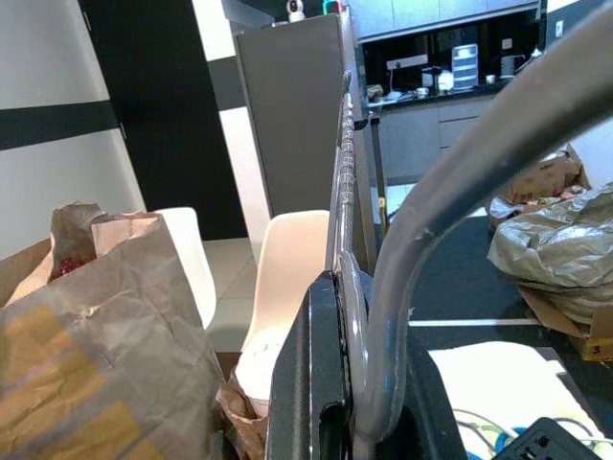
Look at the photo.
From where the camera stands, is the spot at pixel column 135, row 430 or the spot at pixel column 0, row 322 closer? spot at pixel column 0, row 322
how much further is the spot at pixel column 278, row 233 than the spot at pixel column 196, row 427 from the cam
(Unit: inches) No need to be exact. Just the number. 30
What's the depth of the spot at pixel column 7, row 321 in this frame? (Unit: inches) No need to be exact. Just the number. 11
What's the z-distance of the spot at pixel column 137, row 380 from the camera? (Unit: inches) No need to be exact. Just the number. 13
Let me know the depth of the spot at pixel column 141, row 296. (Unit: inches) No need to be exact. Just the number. 14
